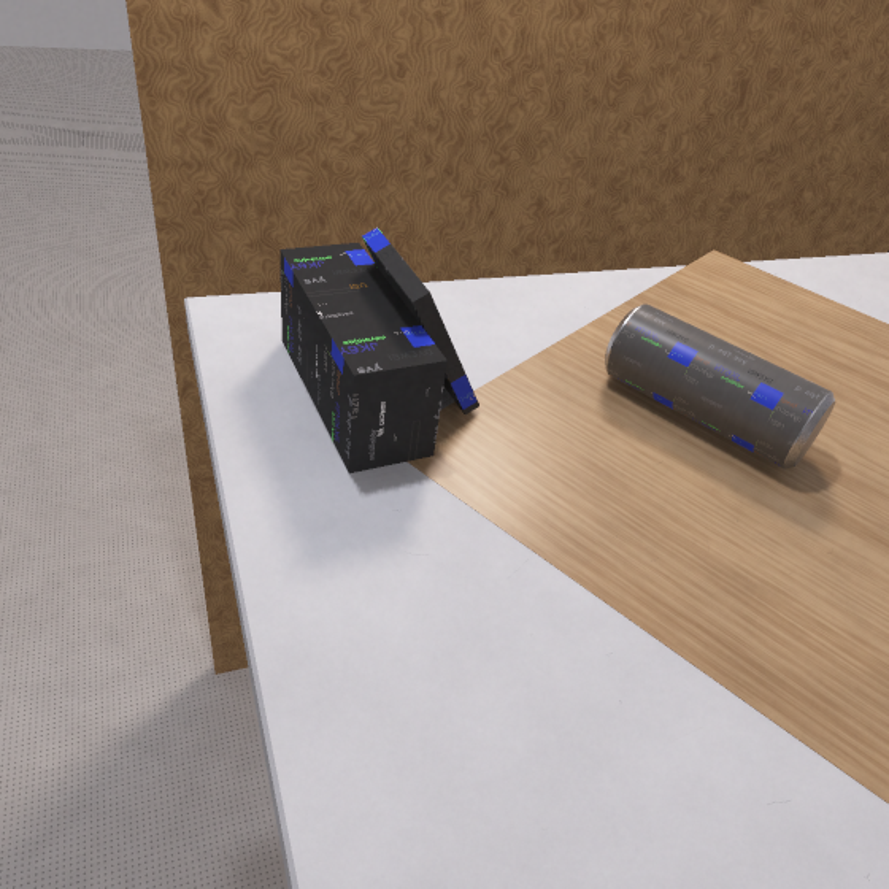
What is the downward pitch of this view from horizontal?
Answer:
~40 deg
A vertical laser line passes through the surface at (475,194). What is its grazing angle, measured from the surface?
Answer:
~0 deg
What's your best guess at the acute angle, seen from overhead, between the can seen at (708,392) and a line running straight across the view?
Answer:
~41 deg
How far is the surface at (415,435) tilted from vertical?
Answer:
~0 deg
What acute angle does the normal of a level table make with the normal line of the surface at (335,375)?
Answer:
~90 deg
